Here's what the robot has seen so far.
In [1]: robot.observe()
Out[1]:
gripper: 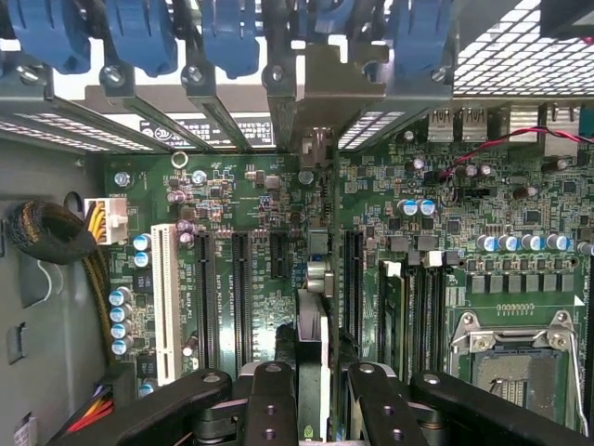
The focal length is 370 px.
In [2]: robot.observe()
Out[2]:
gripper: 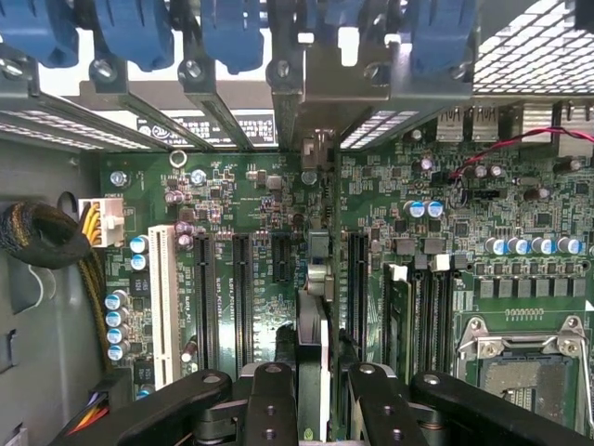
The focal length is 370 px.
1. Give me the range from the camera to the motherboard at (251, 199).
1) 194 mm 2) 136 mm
1) 194 mm
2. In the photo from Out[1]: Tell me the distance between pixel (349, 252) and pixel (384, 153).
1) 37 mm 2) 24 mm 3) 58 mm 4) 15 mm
3) 58 mm
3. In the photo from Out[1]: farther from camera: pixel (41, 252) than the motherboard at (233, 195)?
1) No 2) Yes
1) No
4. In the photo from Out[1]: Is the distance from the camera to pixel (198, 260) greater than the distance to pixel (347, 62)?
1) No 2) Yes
2) Yes
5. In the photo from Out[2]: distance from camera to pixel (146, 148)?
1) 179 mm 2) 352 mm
1) 179 mm
